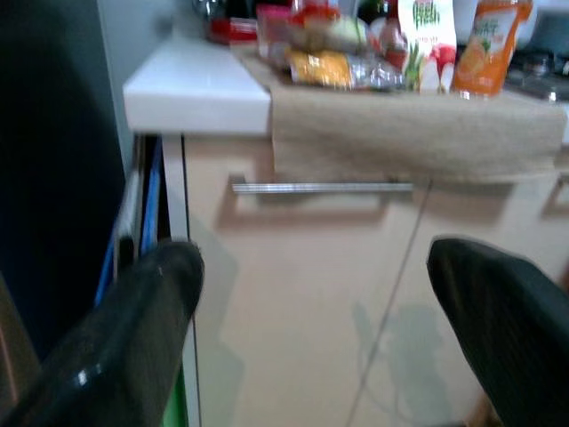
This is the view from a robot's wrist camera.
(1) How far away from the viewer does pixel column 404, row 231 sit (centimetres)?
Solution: 50.0
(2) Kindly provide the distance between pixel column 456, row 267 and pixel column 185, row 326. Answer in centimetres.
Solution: 6.9
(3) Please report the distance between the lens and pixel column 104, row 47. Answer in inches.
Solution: 31.1
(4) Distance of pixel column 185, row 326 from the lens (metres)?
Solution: 0.093
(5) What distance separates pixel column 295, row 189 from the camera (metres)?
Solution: 0.408
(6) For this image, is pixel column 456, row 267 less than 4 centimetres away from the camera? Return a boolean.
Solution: False
